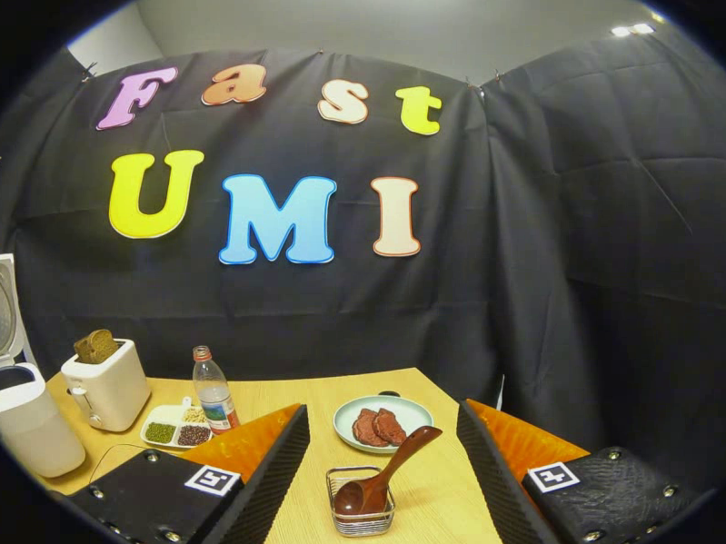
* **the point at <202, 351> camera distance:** 403 mm
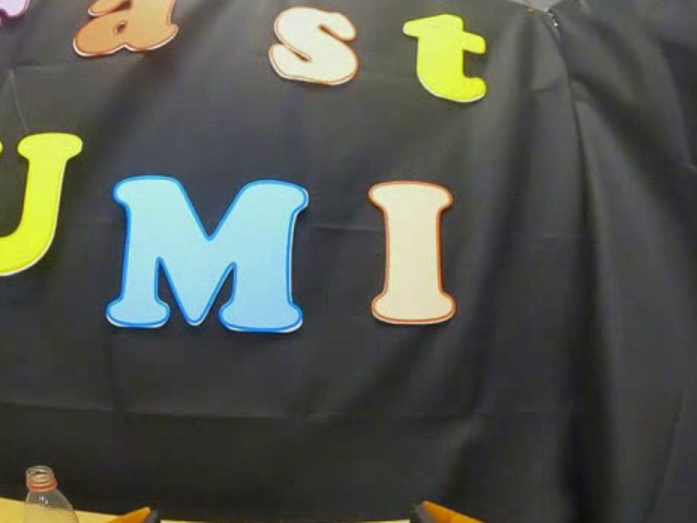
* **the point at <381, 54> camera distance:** 963 mm
